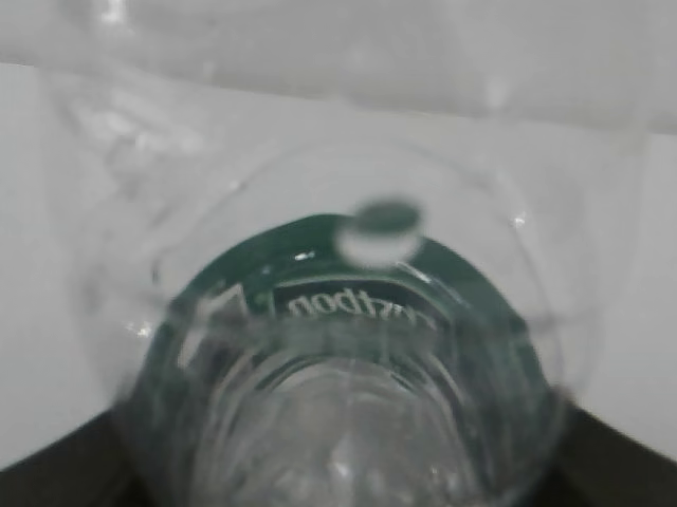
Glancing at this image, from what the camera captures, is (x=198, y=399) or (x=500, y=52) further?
(x=500, y=52)

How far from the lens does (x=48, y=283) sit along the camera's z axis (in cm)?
20.2

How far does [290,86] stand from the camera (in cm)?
37.2

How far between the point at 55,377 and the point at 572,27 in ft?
1.029

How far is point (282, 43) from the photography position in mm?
355

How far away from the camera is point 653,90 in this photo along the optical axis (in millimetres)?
316

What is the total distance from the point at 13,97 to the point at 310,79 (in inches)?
7.77

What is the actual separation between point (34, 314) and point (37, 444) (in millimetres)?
57

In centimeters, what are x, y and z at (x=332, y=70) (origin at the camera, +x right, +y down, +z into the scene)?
(-0.6, -11.3, 35.7)

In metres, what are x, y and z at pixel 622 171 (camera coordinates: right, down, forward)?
(0.146, -0.033, 0.272)

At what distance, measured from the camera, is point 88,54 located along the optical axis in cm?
39.3

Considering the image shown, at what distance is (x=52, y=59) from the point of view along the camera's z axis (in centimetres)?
40.4

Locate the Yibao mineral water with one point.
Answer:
(348, 350)

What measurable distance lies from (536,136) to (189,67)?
0.246 meters

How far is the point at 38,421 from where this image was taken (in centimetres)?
15.3

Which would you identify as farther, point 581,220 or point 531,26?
point 531,26

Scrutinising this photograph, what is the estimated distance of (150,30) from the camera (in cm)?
37.4

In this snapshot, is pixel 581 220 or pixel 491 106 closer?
pixel 581 220
